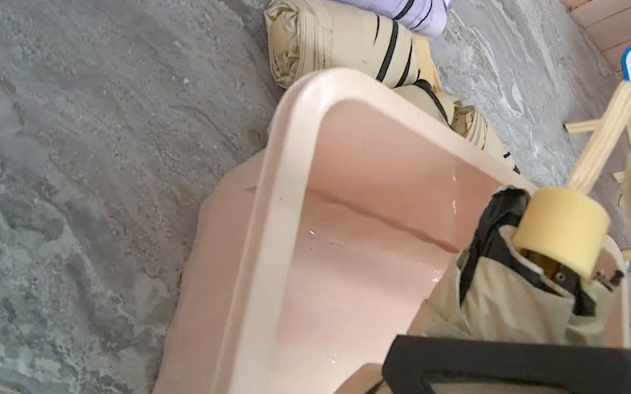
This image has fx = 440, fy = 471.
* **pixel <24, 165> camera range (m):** 0.233
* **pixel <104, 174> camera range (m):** 0.251
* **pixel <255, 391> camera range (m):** 0.134
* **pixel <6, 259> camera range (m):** 0.226
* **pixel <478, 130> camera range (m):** 0.381
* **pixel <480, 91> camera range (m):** 0.460
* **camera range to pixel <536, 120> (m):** 0.522
